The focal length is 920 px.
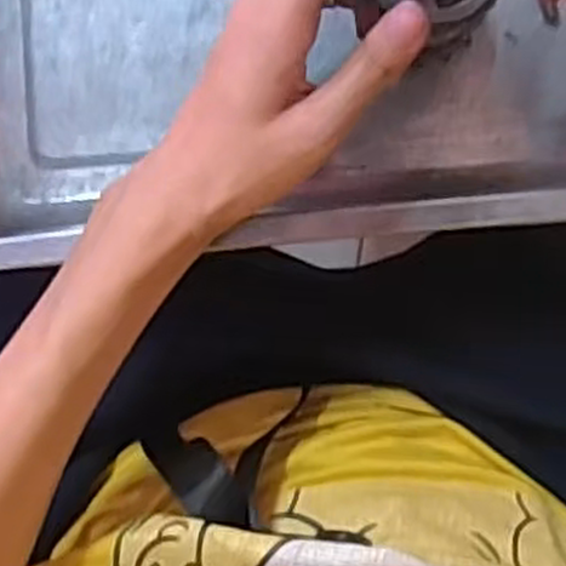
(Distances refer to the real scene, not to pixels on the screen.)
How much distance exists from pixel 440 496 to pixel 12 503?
0.186 metres

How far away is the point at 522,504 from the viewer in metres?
0.440

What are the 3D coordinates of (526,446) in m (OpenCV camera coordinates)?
(0.124, 0.081, 0.478)

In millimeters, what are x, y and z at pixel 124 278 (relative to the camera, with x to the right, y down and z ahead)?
(-59, -3, 349)

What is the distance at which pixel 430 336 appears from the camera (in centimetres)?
47.4

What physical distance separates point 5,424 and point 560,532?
0.258 metres

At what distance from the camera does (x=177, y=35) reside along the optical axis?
0.433 m

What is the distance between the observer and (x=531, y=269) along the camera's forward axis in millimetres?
464

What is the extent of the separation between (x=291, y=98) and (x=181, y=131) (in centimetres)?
4.7

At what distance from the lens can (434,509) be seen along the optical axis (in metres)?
0.425

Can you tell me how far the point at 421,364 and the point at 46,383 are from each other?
20.2cm

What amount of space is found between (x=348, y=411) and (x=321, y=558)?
0.104m

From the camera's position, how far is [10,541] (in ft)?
1.209

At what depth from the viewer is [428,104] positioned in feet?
1.395

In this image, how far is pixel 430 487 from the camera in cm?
43.7

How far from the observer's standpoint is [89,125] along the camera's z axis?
0.439 meters

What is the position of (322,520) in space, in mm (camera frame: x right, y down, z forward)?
(18, 102, 425)
